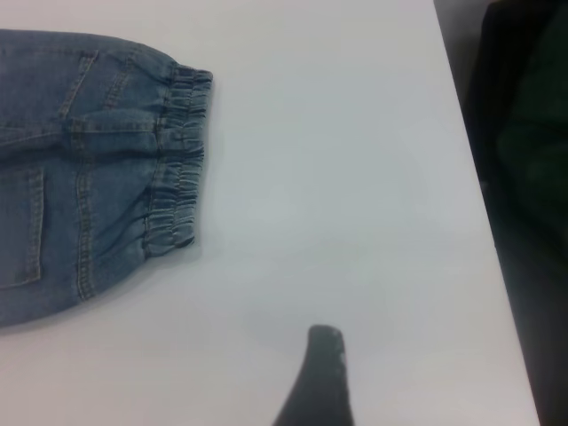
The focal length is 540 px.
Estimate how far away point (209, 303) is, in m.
0.447
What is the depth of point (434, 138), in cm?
53.8
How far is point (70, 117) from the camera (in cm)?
53.8
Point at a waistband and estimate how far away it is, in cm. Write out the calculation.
Pixel: (177, 159)
Endpoints: (159, 160), (201, 165)
Apparent size = √((201 − 159)² + (165 − 160)²) = 42 px
Real size ≈ 4.1 cm
Depth = focal length × real size / apparent size = 540 × 4.1 / 42 = 52.7 cm
